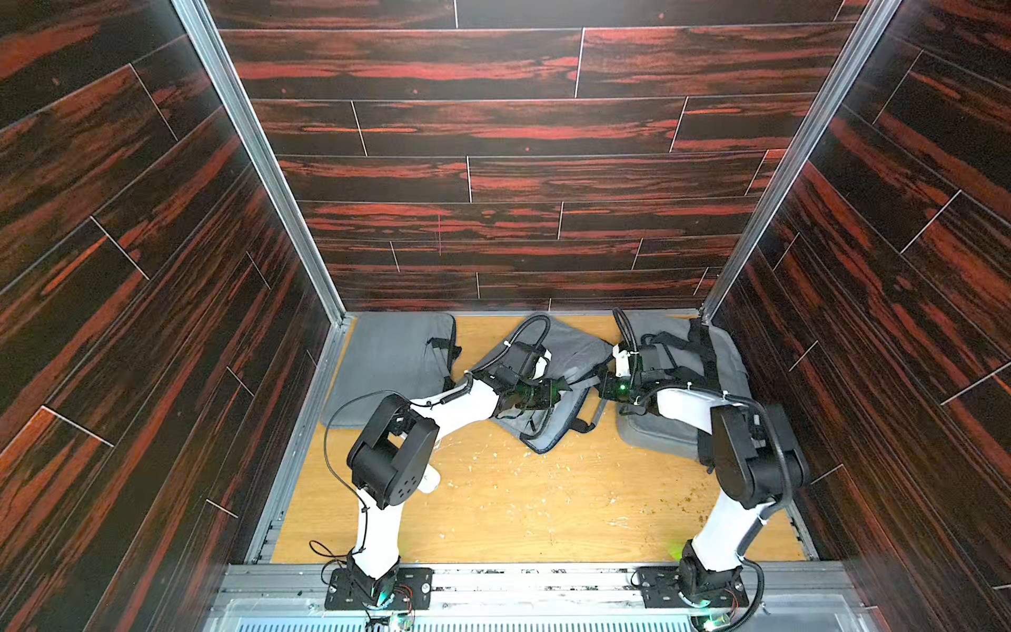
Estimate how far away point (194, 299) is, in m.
0.69
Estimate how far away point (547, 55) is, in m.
0.72
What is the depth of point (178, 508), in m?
0.65
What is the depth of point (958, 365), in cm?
56.7
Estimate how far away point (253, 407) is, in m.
0.85
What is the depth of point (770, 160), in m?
0.87
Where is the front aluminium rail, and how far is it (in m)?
(472, 598), 0.749 m
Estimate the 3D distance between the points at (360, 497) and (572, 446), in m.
0.54
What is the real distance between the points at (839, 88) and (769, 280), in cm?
39.9
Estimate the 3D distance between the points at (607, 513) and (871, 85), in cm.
98.7
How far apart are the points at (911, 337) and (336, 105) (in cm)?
112.7
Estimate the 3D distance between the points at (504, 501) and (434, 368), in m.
0.40
